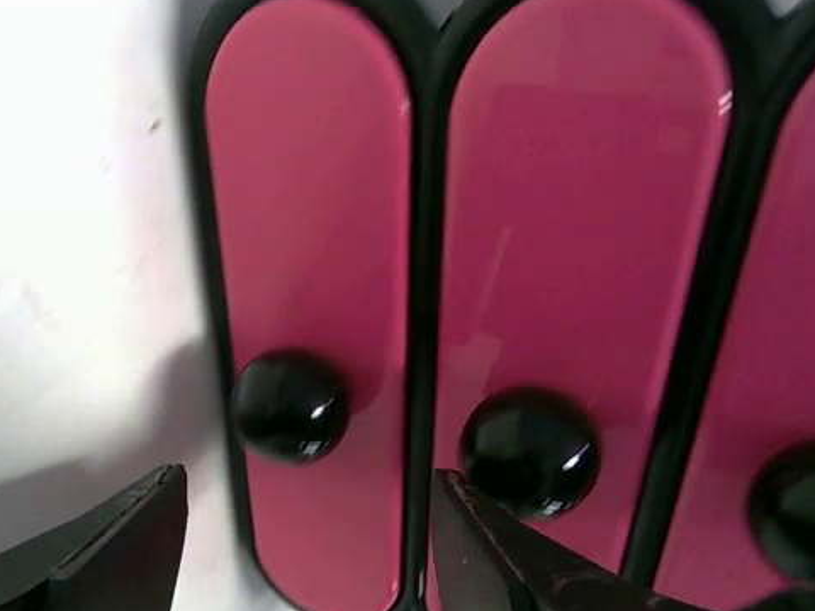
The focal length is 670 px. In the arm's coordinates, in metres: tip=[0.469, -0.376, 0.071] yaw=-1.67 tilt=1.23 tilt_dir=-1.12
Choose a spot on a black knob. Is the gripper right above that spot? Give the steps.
Black knob: at (530, 447)
Going straight down, the gripper lands at: (131, 446)
Gap right in the picture ≈ 0.017 m
Gap up in the picture ≈ 0.011 m
Picture right, in the arm's axes = (cos(yaw), sin(yaw)) = (cos(-1.67), sin(-1.67)) = (-0.099, -0.995)
Picture up, in the arm's axes = (-sin(yaw), cos(yaw)) = (0.995, -0.099)
Move = gap right * picture right + gap up * picture up = 0.017 * (-0.099, -0.995) + 0.011 * (0.995, -0.099) = (0.009, -0.018) m
Target = tip + move = (0.469, -0.376) + (0.009, -0.018) = (0.478, -0.394) m
Length of the move = sqrt(0.009^2 + (-0.018)^2) = 0.02012 m
Lined up (within 0.02 m)? 0.02012 >= 0.02, so no
